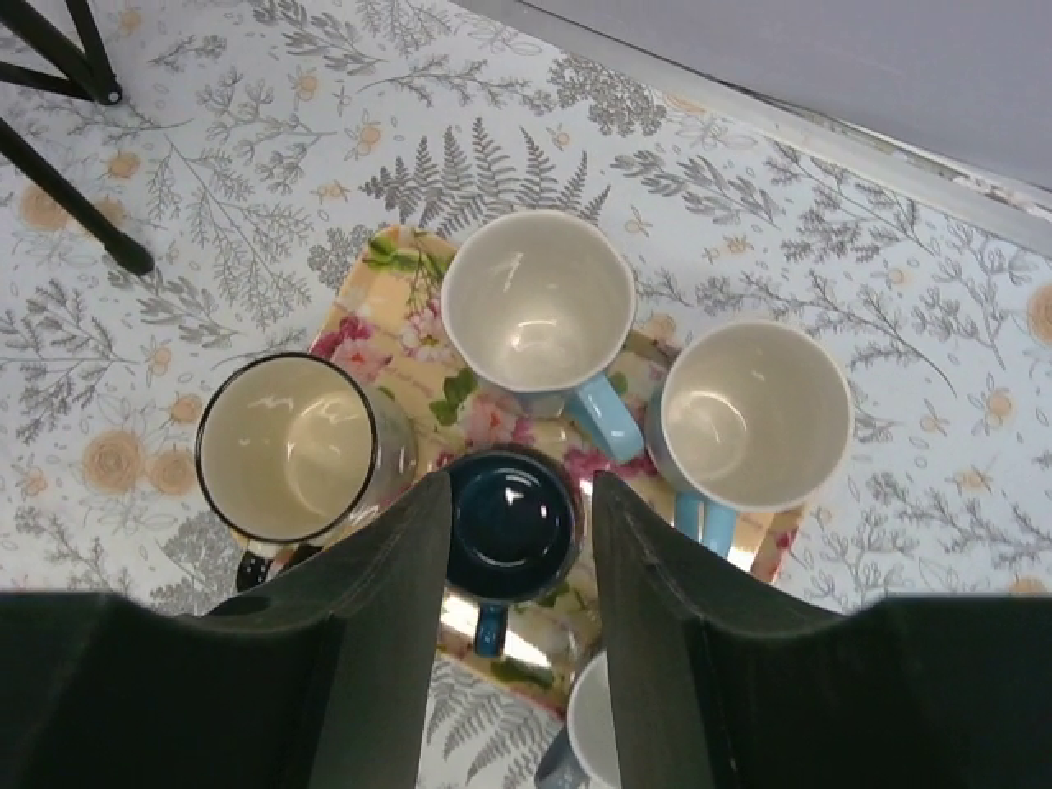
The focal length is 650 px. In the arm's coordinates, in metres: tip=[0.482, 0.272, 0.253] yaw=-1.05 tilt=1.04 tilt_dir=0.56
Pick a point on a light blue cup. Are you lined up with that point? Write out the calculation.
Light blue cup: at (538, 291)
Where the gripper would land, going straight down: (547, 499)
Gap right in the image ≈ -0.003 m
Gap up in the image ≈ 0.100 m
Image right, in the arm's axes = (cos(yaw), sin(yaw)) = (cos(-1.05), sin(-1.05)) = (0.498, -0.867)
Image up, in the arm's axes = (-sin(yaw), cos(yaw)) = (0.867, 0.498)
Move = gap right × image right + gap up × image up = -0.003 × (0.498, -0.867) + 0.100 × (0.867, 0.498) = (0.085, 0.052) m
New position = tip + move = (0.482, 0.272) + (0.085, 0.052) = (0.567, 0.324) m
Length of the move = √(0.085² + 0.052²) = 0.100 m
Lined up (within 0.02 m)? 0.100 ≥ 0.02, so no
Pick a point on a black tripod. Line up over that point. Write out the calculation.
Black tripod: at (89, 81)
Where the gripper would land, going straight down: (547, 499)
Gap right in the image ≈ -0.286 m
Gap up in the image ≈ 0.259 m
Image right, in the arm's axes = (cos(yaw), sin(yaw)) = (cos(-1.05), sin(-1.05)) = (0.498, -0.867)
Image up, in the arm's axes = (-sin(yaw), cos(yaw)) = (0.867, 0.498)
Move = gap right × image right + gap up × image up = -0.286 × (0.498, -0.867) + 0.259 × (0.867, 0.498) = (0.082, 0.377) m
New position = tip + move = (0.482, 0.272) + (0.082, 0.377) = (0.564, 0.649) m
Length of the move = √(0.082² + 0.377²) = 0.386 m
Already lined up (within 0.02 m)? 0.386 ≥ 0.02, so no
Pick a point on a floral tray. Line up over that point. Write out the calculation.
Floral tray: at (382, 332)
Where the gripper would land, going straight down: (547, 499)
Gap right in the image ≈ -0.102 m
Gap up in the image ≈ 0.101 m
Image right, in the arm's axes = (cos(yaw), sin(yaw)) = (cos(-1.05), sin(-1.05)) = (0.498, -0.867)
Image up, in the arm's axes = (-sin(yaw), cos(yaw)) = (0.867, 0.498)
Move = gap right × image right + gap up × image up = -0.102 × (0.498, -0.867) + 0.101 × (0.867, 0.498) = (0.037, 0.139) m
New position = tip + move = (0.482, 0.272) + (0.037, 0.139) = (0.519, 0.411) m
Length of the move = √(0.037² + 0.139²) = 0.144 m
Already lined up (within 0.02 m)? 0.144 ≥ 0.02, so no
